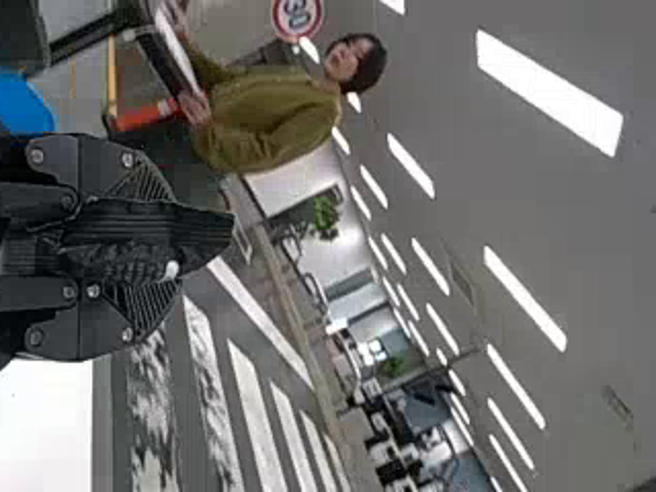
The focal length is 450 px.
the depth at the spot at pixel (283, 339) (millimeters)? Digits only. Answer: 6457
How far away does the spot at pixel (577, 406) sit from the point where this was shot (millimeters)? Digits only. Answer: 4541
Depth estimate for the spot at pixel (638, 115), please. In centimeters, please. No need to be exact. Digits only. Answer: 223
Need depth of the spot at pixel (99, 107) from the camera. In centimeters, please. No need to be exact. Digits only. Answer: 360
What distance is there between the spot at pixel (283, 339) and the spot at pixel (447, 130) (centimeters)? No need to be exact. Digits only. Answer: 370
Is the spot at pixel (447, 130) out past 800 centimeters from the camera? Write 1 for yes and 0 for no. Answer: 0
